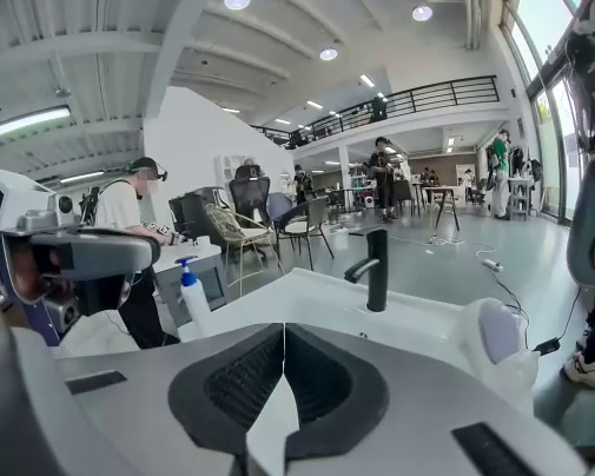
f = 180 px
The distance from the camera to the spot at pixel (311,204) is 152.5 cm.
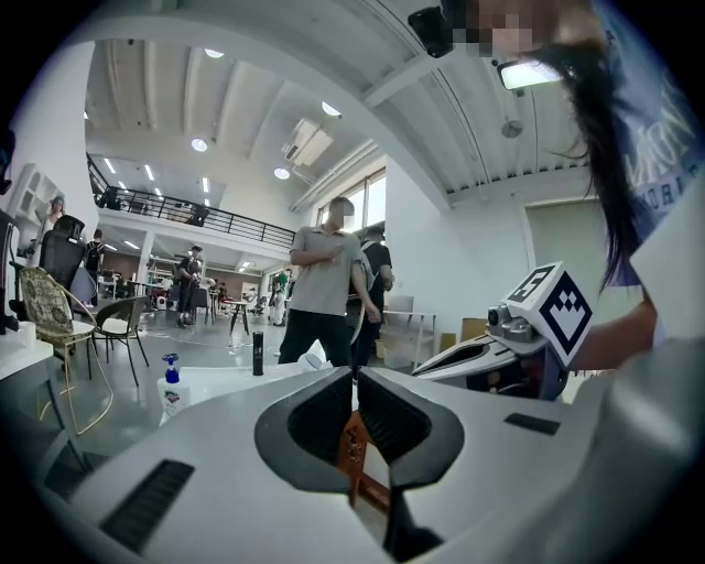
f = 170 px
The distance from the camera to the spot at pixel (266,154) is 416.5 cm.
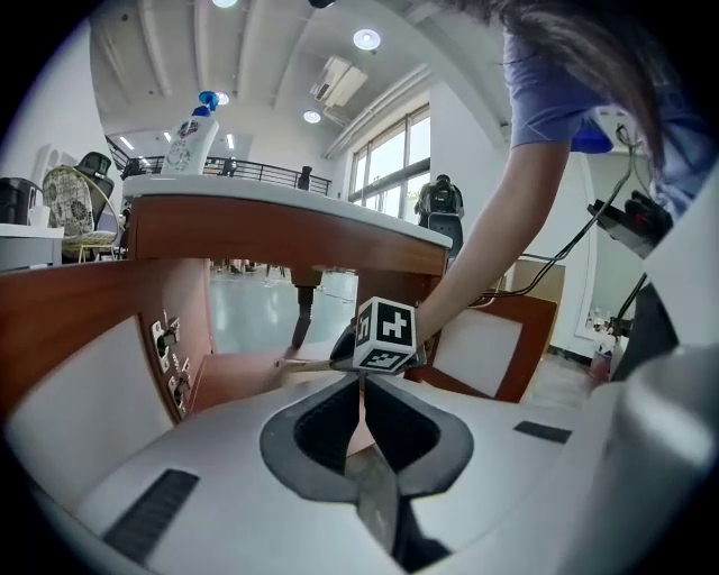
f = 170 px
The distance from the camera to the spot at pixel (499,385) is 26.6 cm.
